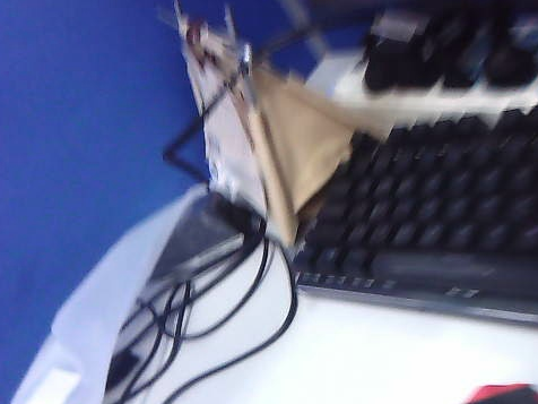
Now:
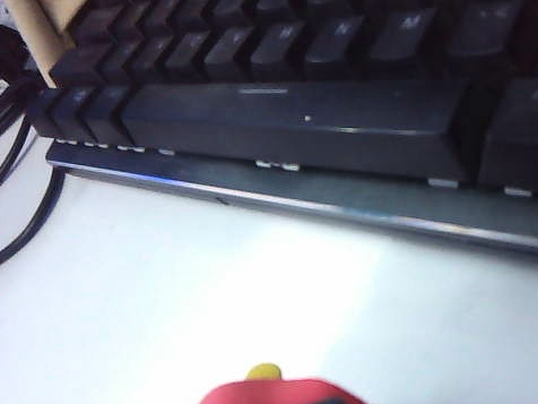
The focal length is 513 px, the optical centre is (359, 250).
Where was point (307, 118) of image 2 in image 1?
[487, 270]
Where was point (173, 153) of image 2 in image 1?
[395, 283]
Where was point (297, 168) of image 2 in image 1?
[476, 292]
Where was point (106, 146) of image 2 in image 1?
[345, 277]
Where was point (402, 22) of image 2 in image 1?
[531, 228]
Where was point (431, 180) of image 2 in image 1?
out of view
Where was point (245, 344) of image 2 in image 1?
[448, 386]
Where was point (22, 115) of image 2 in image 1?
[252, 259]
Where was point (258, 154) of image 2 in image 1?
[453, 286]
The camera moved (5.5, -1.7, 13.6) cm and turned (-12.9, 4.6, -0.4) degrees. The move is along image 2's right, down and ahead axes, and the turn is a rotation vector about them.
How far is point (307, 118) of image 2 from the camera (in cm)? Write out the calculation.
Same point in image 1: (487, 270)
Lens distortion: small
With the camera's turn undone = (487, 270) rotated by (12.9, -4.6, 0.4) degrees = (446, 155)
Shift in x = 446 - 307 = 139 px
Pixels from centre = 446 - 359 = 87 px
Depth = (focal length × move right - pixels from centre × move ahead) / shift = (513 × 5.5 - 87 × 13.6) / 139 = (2821.5 - 1183.2) / 139 = 1638.3 / 139 = 11.8 cm
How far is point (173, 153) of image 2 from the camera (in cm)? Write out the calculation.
Same point in image 1: (395, 283)
Lens distortion: small
With the camera's turn undone = (395, 283) rotated by (12.9, -4.6, 0.4) degrees = (354, 167)
Shift in x = 354 - 173 = 181 px
Pixels from centre = 354 - 359 = -5 px
Depth = (focal length × move right - pixels from centre × move ahead) / shift = (513 × 5.5 - (-5) × 13.6) / 181 = (2821.5 - (-68)) / 181 = 2889.5 / 181 = 16.0 cm
